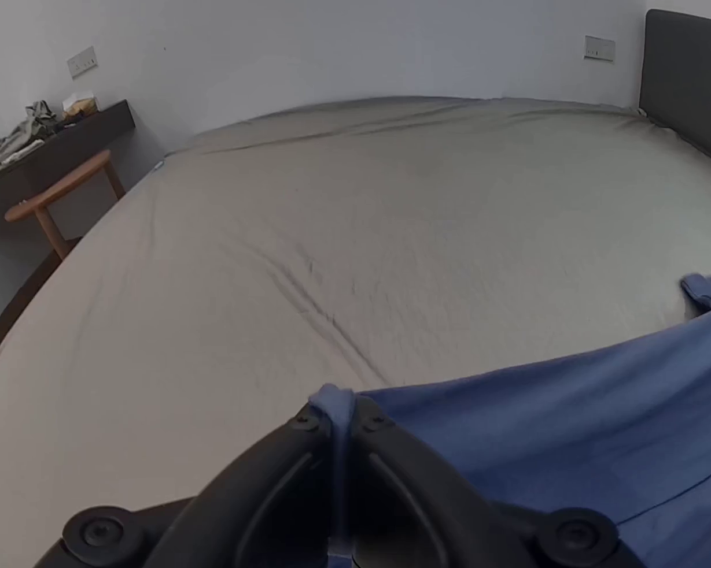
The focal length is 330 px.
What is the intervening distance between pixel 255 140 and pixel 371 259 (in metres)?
0.710

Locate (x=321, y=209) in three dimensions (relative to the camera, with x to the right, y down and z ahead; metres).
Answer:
(-0.060, -0.131, 0.566)

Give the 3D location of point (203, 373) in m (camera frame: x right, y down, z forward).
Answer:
(-0.171, 0.104, 0.340)

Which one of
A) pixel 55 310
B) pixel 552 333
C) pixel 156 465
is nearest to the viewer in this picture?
pixel 156 465

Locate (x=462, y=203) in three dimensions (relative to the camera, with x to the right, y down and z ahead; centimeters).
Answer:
(18.5, -13.7, 53.4)

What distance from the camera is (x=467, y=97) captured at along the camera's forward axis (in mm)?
1068

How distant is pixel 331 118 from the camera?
97.6 cm

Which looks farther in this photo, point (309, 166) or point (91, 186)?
point (91, 186)

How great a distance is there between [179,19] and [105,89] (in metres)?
0.474

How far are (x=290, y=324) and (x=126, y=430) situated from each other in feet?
0.761

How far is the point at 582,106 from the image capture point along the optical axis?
98.5cm

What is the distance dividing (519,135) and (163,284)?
35.46 inches

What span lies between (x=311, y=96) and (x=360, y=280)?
972 millimetres

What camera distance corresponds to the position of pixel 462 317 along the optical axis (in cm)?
36.3

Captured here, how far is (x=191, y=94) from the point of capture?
1.041 meters

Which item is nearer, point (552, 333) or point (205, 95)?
point (552, 333)

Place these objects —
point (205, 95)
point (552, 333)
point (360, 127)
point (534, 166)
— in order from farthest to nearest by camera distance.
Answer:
point (205, 95)
point (360, 127)
point (534, 166)
point (552, 333)

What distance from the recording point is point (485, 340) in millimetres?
337

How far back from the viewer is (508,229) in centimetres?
46.9

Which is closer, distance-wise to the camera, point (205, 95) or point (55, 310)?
point (55, 310)

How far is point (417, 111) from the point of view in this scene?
95.0 cm

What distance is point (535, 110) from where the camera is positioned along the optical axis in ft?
3.071

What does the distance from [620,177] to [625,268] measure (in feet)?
1.174
